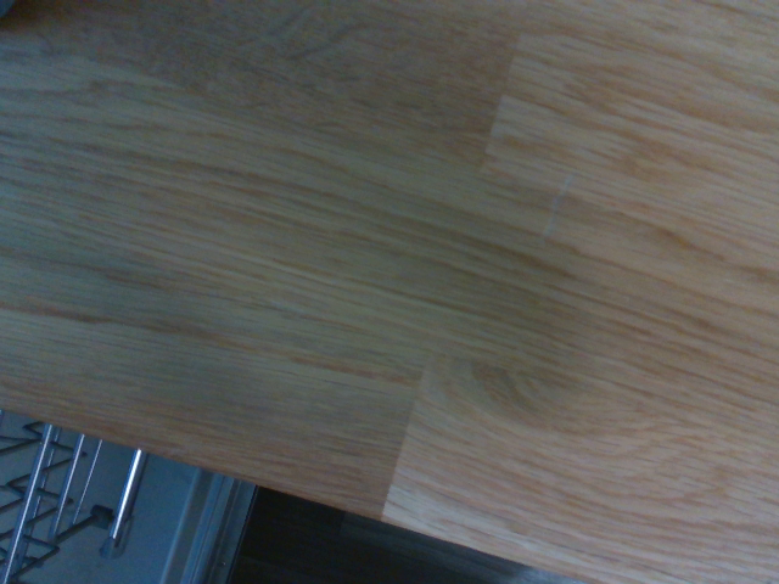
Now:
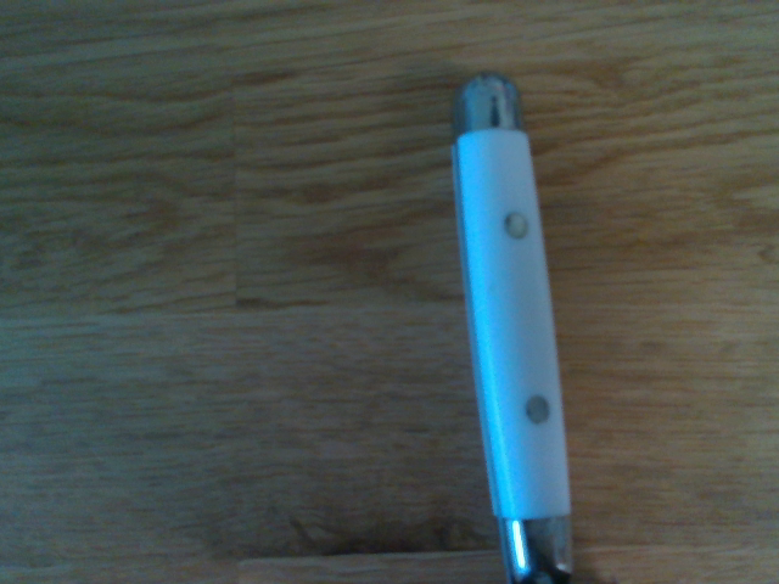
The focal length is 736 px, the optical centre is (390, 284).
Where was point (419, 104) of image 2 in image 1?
out of view
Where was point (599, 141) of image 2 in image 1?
out of view
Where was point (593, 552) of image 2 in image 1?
out of view
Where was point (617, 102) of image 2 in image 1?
out of view
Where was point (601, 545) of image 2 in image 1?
out of view
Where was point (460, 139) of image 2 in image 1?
out of view
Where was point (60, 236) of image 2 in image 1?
out of view
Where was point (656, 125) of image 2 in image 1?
out of view
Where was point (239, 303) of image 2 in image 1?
out of view
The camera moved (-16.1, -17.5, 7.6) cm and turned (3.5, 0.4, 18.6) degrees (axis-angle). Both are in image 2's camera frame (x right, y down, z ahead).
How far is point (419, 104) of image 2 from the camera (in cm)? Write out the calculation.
Match in image 1: out of view, so can't triangulate
Depth ≈ 15.8 cm
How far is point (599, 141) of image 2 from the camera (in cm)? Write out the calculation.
Match in image 1: out of view, so can't triangulate
Depth ≈ 15.6 cm
